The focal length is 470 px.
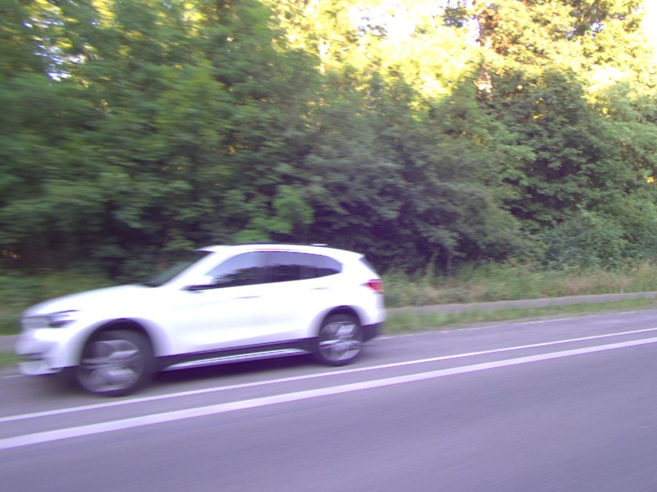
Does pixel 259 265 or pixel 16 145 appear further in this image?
pixel 16 145

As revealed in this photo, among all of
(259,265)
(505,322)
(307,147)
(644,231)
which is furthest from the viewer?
(644,231)

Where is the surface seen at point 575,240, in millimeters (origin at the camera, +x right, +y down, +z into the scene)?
(10989, -235, 20246)

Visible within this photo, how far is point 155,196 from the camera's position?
1169 centimetres

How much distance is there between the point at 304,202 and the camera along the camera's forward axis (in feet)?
40.9

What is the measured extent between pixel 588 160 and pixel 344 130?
13894mm

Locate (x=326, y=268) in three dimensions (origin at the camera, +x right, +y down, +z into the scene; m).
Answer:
(-0.03, 0.30, 6.49)

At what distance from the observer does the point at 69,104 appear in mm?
10248

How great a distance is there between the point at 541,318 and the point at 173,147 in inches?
365

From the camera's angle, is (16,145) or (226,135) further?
(226,135)

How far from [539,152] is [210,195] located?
1502 cm

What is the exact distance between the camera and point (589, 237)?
1987cm

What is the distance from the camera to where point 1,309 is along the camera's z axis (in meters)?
9.61

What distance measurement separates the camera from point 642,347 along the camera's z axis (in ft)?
22.7

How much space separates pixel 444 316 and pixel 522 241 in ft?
30.4

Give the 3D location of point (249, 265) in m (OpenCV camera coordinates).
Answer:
(-0.97, 0.23, 5.94)

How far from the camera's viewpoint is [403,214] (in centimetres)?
1563

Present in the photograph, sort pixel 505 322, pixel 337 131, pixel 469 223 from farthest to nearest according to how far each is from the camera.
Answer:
pixel 469 223 > pixel 337 131 > pixel 505 322

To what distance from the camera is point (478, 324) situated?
30.9 ft

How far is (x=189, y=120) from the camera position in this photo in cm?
1095

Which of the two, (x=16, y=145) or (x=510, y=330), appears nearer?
(x=510, y=330)

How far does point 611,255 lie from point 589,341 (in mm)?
14766

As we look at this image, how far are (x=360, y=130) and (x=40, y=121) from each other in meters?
10.2
